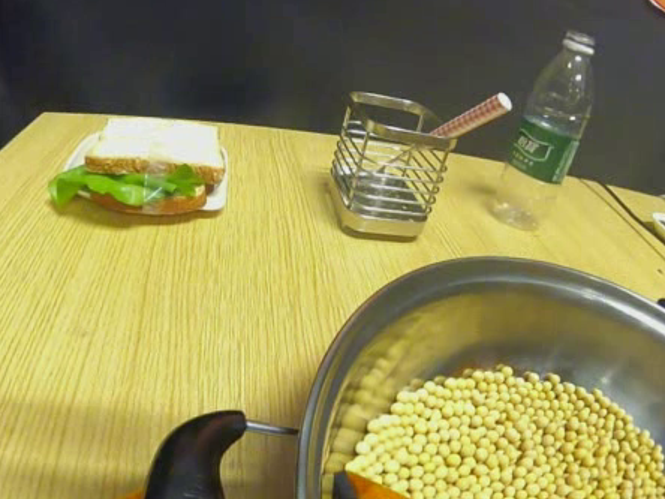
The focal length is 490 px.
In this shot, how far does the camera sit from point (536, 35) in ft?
2.042

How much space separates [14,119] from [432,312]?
0.680m

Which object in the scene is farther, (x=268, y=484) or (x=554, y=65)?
(x=554, y=65)

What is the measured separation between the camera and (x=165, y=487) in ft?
0.333

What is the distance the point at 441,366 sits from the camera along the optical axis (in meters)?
0.237

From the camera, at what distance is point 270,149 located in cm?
52.6

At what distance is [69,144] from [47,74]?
231 millimetres

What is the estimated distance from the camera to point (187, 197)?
34.3 centimetres

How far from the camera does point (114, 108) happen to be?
0.605m

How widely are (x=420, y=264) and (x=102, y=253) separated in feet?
0.786

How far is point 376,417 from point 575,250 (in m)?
0.363

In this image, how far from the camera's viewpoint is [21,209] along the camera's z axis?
31.8 centimetres

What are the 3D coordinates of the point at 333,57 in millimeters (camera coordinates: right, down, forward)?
(10, -297, 611)

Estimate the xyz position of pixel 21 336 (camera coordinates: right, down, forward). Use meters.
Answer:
(-0.167, 0.055, 0.218)

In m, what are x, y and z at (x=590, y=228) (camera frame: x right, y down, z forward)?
(0.321, -0.029, 0.530)

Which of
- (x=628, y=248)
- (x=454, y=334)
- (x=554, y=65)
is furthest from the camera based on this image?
(x=628, y=248)

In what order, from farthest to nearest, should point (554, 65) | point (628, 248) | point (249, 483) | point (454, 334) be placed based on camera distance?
point (628, 248) → point (554, 65) → point (454, 334) → point (249, 483)

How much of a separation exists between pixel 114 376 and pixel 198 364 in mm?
45

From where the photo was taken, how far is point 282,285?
1.042 feet

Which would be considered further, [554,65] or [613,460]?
[554,65]

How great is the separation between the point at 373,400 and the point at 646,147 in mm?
803

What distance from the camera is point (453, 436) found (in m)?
0.208

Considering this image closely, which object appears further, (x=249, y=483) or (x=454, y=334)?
(x=454, y=334)
